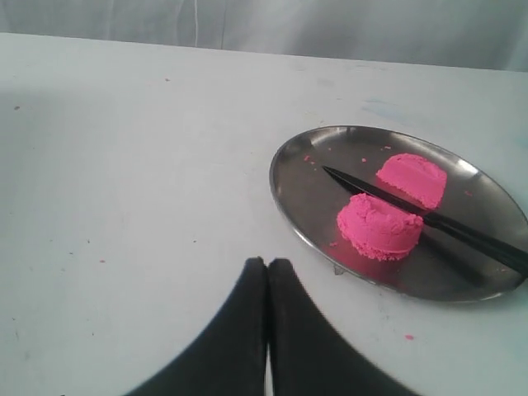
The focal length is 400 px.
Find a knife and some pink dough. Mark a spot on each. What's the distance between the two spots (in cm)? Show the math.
Knife: pixel (493, 247), depth ≈ 35.5 cm
Pink dough: pixel (407, 172), depth ≈ 42.6 cm
Offset across the image ≈ 8.2 cm
Depth offset = 42.6 − 35.5 = 7.1 cm
Distance = √(offset across the image² + depth offset²) = √(8.2² + 7.1²) = 10.8 cm
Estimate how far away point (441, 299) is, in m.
0.321
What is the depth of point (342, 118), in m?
0.577
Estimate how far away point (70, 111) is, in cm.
48.1
